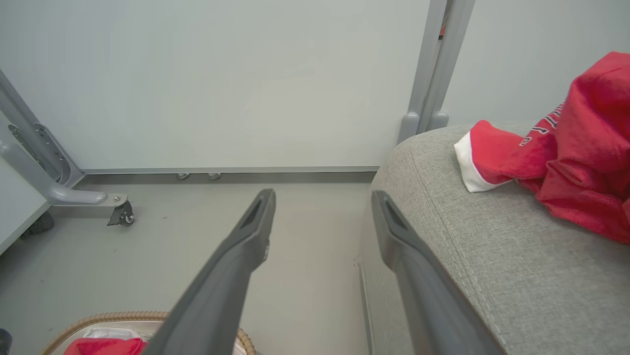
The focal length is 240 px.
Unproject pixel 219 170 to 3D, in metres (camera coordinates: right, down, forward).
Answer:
(-0.269, -0.017, 0.693)

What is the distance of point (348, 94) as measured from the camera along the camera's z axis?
0.537 m

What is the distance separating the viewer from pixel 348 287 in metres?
0.490

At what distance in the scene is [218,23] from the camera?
17.84 inches

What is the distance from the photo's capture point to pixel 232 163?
2.213 ft

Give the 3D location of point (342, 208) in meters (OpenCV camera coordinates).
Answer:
(0.077, 0.086, 0.650)

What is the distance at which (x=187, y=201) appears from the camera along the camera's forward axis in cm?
69.7

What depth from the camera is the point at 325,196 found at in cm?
68.8

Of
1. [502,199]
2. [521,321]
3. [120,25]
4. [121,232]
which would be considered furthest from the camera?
[121,232]

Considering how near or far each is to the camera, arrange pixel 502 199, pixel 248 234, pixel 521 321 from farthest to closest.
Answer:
pixel 502 199, pixel 521 321, pixel 248 234

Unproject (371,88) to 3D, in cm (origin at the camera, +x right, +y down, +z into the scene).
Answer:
(12.7, -19.2, 52.6)

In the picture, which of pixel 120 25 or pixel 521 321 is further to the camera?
pixel 120 25

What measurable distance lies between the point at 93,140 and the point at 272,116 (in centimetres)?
50.2

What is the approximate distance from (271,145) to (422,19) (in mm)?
419

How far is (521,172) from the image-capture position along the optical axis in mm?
181

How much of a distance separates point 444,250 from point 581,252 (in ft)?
0.280

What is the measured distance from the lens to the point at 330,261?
53.7cm

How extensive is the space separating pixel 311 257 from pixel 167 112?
485 mm

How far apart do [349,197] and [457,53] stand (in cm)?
41.4

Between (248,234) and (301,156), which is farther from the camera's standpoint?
(301,156)

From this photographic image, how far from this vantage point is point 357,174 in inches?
29.86

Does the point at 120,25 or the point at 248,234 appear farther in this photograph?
the point at 120,25

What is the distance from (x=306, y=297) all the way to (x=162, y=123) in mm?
533
